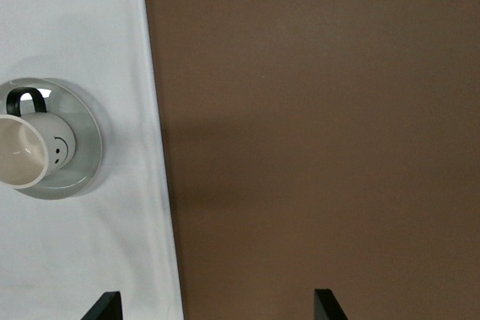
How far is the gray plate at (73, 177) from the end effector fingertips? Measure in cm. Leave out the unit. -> 42.6
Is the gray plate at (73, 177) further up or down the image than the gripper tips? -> up
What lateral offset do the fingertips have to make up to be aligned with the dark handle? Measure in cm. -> left: 27.2
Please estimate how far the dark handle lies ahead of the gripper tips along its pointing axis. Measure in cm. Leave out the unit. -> 26.3
